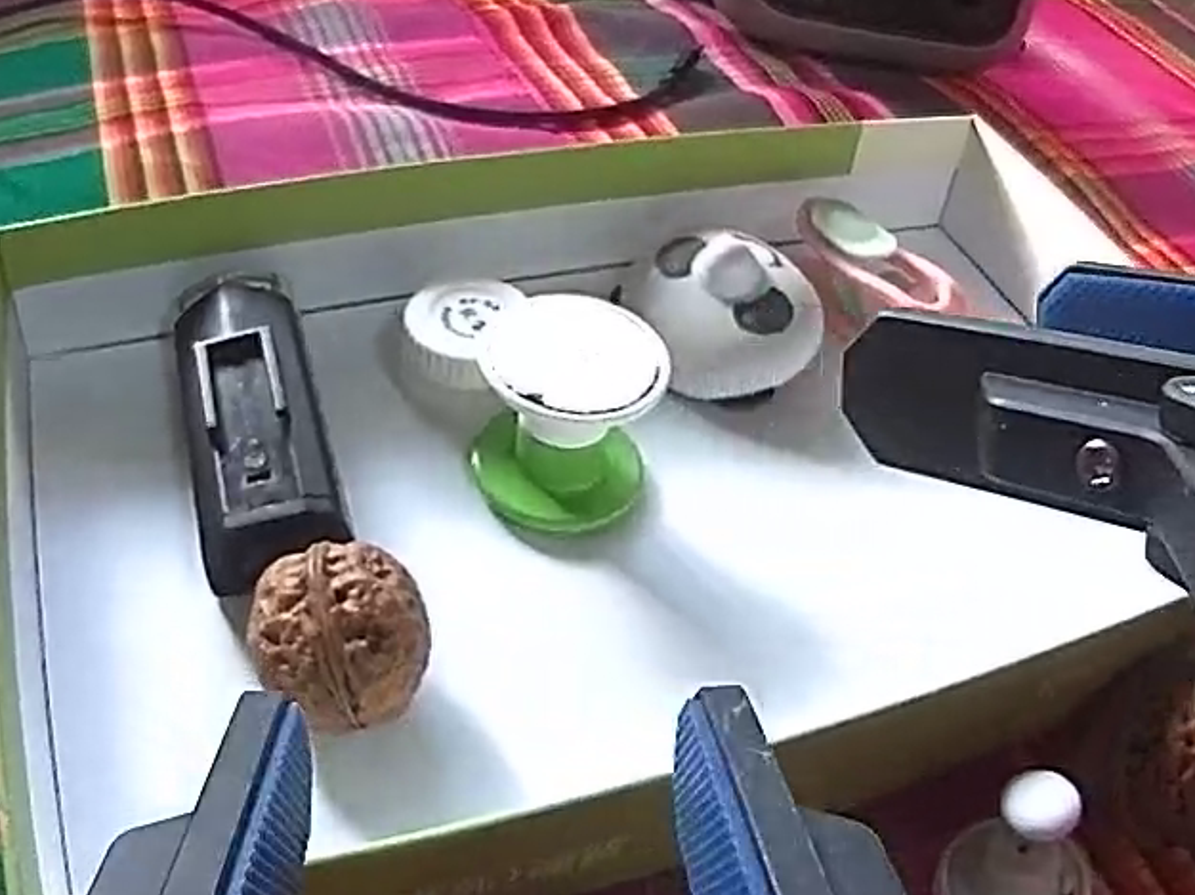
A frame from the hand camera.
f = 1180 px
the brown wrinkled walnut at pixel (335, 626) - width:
1 inch.
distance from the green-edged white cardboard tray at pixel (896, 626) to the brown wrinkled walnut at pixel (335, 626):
4 inches.
